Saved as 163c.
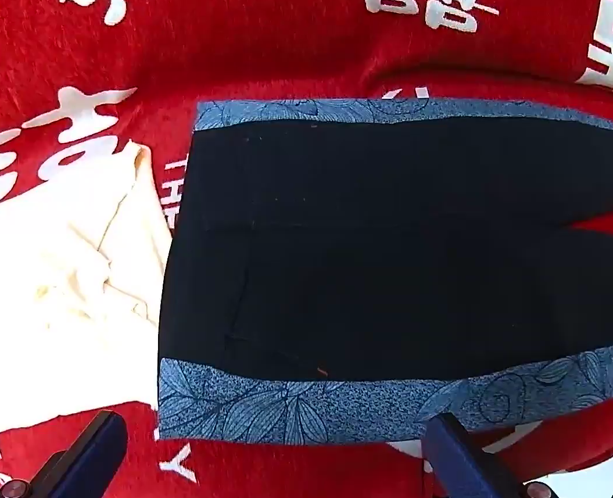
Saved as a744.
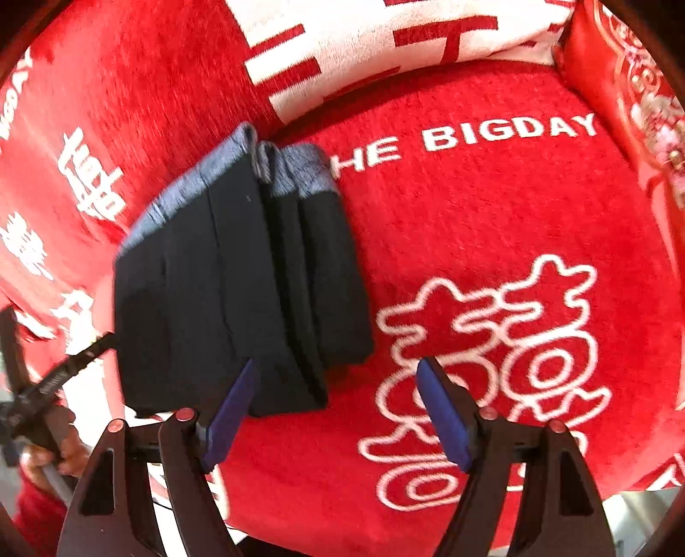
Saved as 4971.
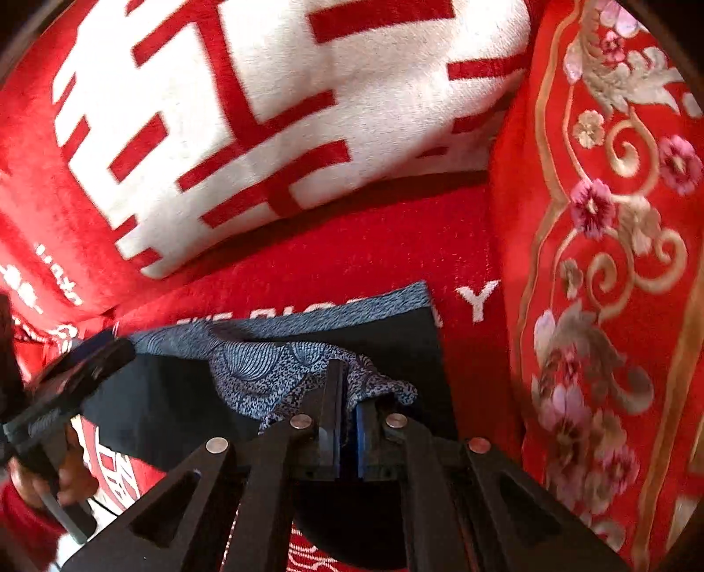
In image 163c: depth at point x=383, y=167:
36.6 cm
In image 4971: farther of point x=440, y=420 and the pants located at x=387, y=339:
the pants located at x=387, y=339
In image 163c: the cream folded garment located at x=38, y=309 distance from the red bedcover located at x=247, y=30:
40.6 cm
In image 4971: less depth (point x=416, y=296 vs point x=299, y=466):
point x=299, y=466
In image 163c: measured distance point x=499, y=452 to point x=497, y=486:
28.6 cm
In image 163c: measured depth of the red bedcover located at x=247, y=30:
37.8 cm
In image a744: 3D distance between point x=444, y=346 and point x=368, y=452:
10.0 cm
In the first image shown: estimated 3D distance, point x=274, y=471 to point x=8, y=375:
32.4 cm
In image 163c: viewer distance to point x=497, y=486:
6.4 cm
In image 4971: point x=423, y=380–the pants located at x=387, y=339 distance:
2.7 cm
